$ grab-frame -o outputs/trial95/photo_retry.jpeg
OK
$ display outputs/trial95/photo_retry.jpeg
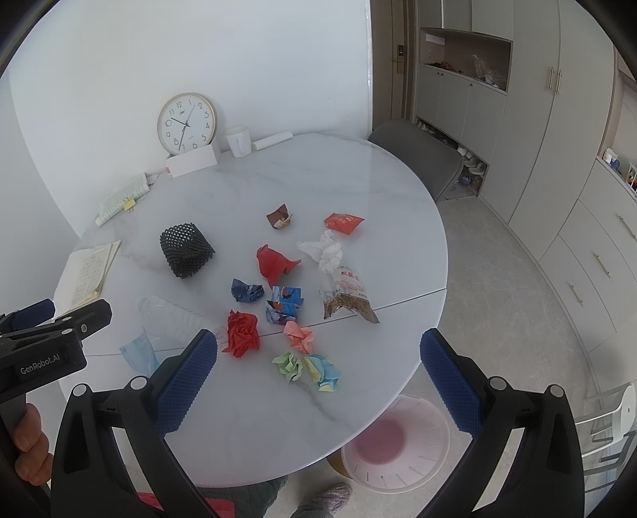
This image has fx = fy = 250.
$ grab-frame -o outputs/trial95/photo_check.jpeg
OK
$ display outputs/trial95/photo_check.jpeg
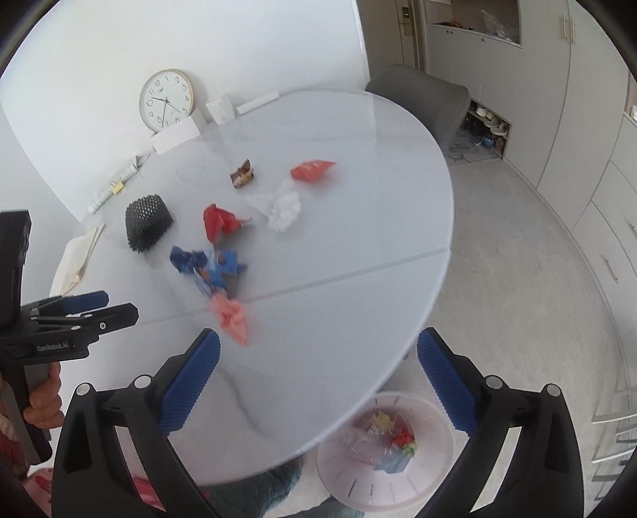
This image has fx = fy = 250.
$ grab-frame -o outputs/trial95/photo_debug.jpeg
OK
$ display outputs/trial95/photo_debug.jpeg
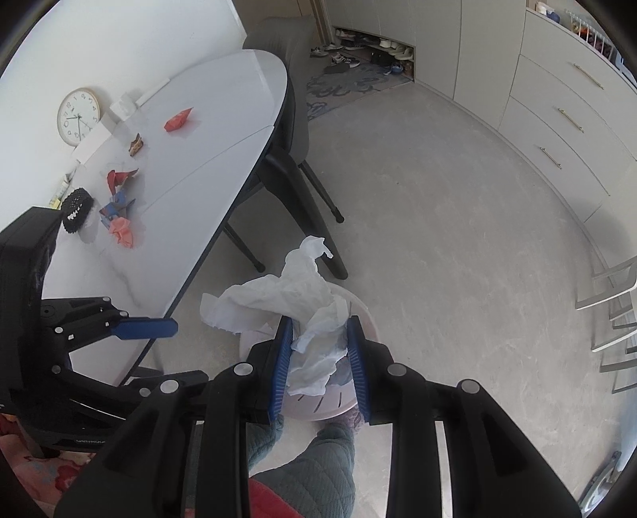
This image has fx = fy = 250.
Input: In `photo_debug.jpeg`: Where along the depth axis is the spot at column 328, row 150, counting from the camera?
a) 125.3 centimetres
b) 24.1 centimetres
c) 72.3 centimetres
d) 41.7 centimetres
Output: a)
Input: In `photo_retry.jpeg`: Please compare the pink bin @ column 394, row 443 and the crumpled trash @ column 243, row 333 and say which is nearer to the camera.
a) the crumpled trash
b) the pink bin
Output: a)
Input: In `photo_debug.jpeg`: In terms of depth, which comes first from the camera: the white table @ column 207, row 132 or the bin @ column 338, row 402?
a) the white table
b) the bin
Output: a)
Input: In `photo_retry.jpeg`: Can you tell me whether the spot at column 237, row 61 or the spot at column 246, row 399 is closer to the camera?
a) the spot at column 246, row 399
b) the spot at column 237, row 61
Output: a)
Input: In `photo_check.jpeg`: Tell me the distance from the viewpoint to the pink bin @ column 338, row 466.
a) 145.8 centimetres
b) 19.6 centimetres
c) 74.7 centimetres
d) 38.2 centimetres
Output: d)
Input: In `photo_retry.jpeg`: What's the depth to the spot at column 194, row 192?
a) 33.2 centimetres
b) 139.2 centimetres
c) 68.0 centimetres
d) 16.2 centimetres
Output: c)
